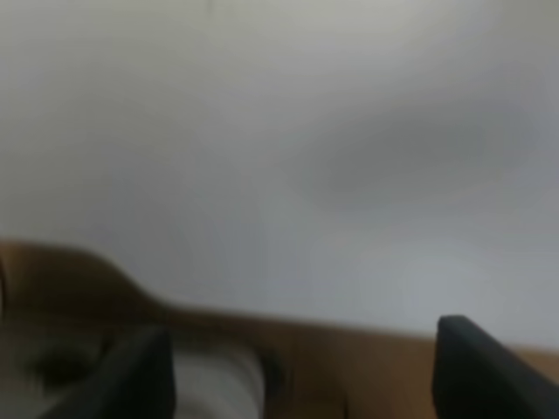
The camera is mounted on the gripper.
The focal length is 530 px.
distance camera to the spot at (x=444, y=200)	31.1cm
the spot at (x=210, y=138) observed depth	31.5cm
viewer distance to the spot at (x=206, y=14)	31.1cm
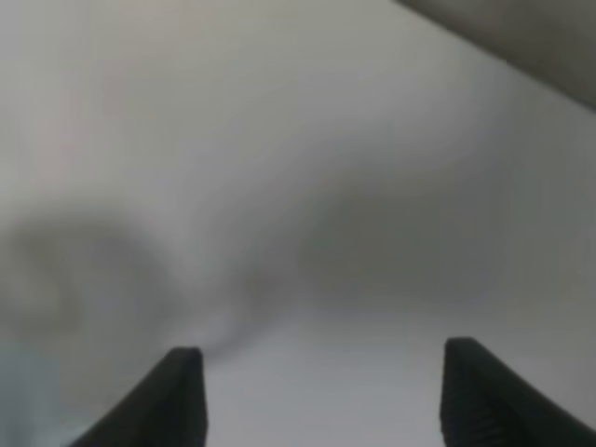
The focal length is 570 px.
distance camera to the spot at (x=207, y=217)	19.0cm
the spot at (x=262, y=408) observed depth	19.0cm
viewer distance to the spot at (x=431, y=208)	20.1cm
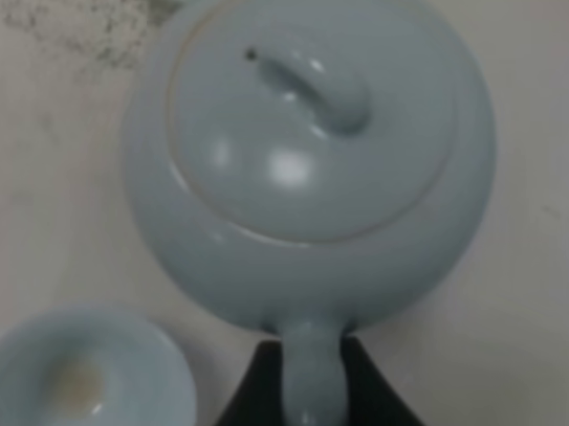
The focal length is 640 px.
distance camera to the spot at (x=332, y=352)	10.2cm
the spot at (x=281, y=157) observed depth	11.9cm
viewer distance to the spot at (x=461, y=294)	25.4cm
